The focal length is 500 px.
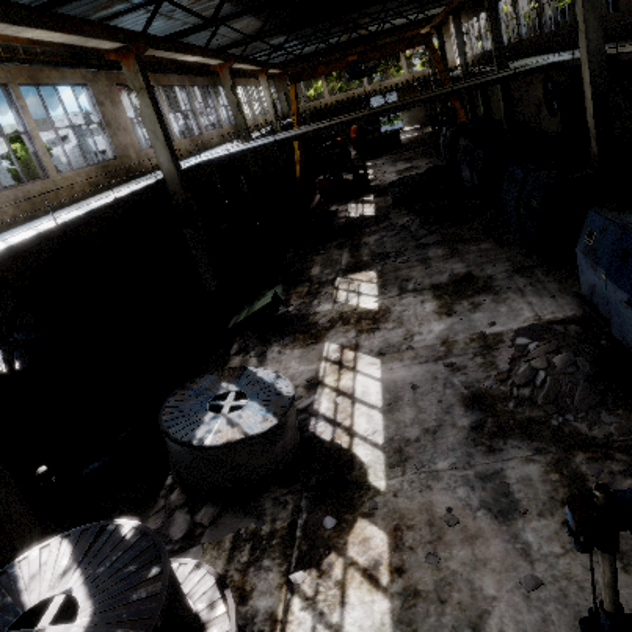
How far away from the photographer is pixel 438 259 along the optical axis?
45.6ft

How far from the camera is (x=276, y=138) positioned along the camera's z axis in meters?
18.4

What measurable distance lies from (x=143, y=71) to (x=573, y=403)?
1385 cm

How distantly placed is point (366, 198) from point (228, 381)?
56.6 ft

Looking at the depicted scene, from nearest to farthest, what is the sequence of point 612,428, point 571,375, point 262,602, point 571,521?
1. point 571,521
2. point 262,602
3. point 612,428
4. point 571,375

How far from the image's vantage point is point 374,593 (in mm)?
5663

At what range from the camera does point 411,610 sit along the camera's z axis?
538cm

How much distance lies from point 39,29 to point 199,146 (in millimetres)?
16254

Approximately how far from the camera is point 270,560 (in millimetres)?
6448

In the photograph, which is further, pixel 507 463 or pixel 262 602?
pixel 507 463

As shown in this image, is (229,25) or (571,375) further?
(229,25)

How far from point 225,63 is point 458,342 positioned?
1917 centimetres

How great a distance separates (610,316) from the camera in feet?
27.4

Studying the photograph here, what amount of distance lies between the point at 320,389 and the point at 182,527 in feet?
11.0

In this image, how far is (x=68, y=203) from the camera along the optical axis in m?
14.6

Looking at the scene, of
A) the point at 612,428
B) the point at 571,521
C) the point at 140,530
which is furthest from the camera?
the point at 612,428

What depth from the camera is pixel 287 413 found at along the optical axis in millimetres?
7594

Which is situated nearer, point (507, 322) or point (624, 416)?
point (624, 416)

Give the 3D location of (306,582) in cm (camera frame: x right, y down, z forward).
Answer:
(-10, 298, 603)

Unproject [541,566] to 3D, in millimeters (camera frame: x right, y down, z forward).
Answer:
(2312, 2523, 5369)

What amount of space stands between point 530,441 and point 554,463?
48 centimetres

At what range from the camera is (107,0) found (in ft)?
48.6

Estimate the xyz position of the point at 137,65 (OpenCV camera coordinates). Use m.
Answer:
(-5.10, -7.20, 13.75)
